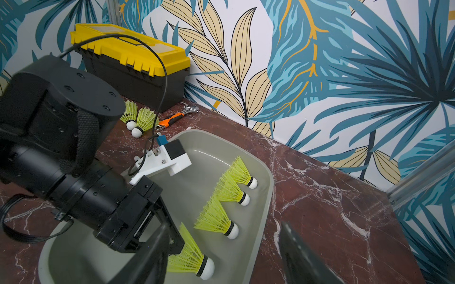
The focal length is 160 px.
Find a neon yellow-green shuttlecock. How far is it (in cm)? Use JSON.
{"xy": [228, 192], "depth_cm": 33.2}
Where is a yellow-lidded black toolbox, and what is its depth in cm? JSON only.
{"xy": [117, 59], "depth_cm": 49.1}
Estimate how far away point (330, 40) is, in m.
0.438
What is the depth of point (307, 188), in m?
0.450
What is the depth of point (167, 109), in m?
0.587
